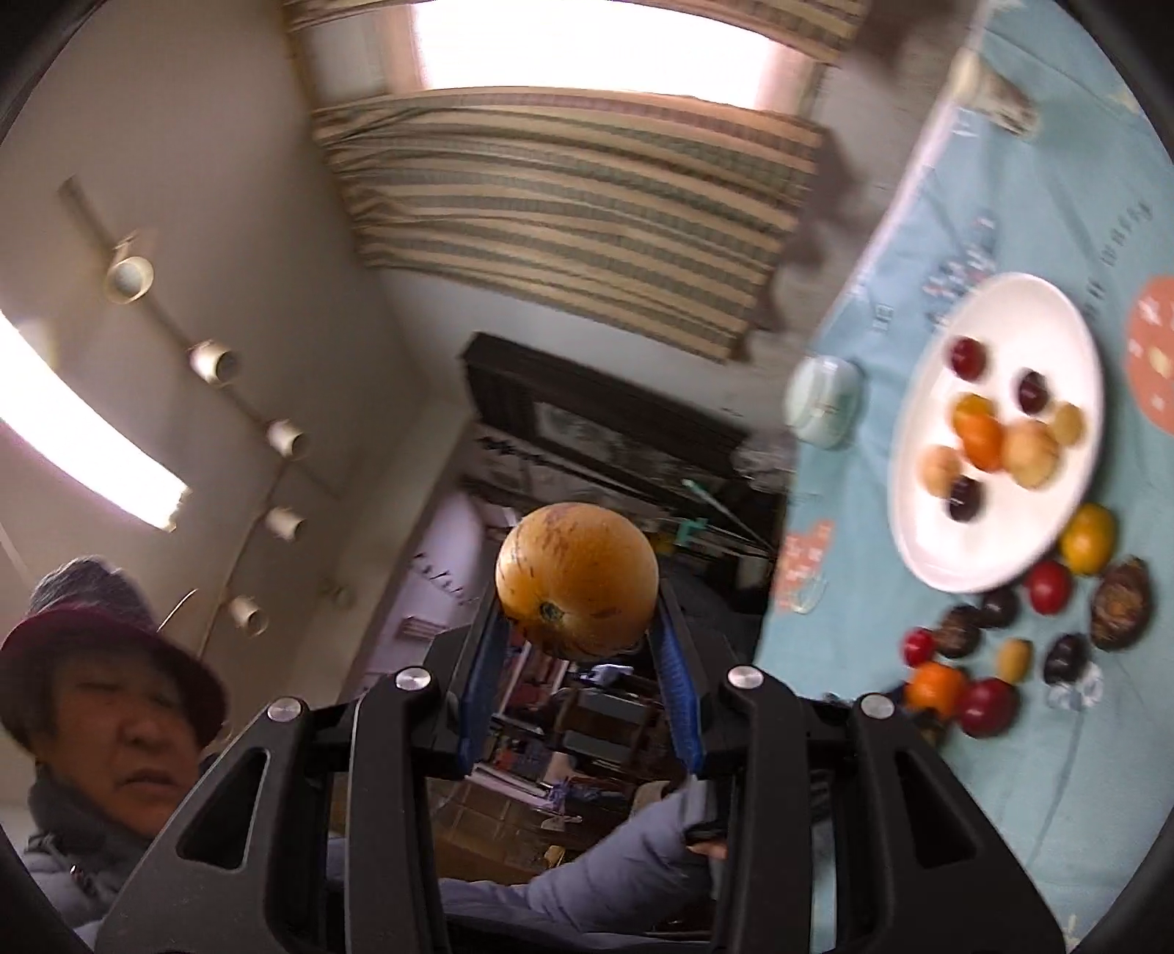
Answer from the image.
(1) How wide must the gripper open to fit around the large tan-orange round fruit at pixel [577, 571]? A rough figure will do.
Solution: 4 centimeters.
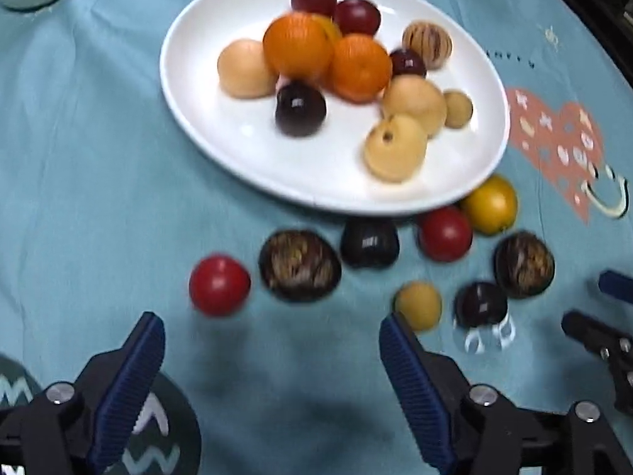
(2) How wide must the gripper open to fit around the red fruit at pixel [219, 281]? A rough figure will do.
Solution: 3 centimeters.
